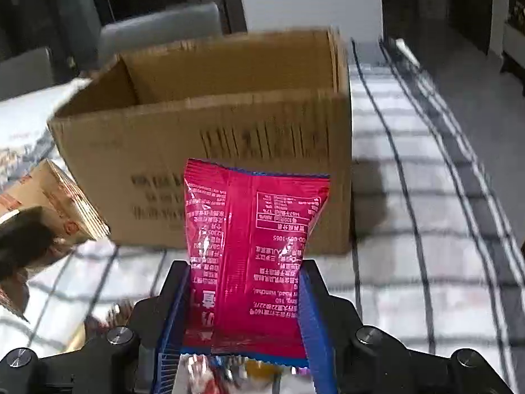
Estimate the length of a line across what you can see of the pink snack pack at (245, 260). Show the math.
True size ≈ 6.6 cm
Edge pixels: (233, 354), (257, 172)
Size in the image = sqrt((257 - 233)^2 + (354 - 172)^2) = 184 px
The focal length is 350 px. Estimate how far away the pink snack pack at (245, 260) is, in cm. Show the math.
Distance = focal length * true size / size in the image = 350 * 6.6 / 184 = 12.6 cm
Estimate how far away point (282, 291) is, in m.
0.11
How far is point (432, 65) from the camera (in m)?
2.08
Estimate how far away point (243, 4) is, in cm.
134.9
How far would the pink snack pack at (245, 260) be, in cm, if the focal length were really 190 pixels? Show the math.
Distance = focal length * true size / size in the image = 190 * 6.6 / 184 = 6.8 cm
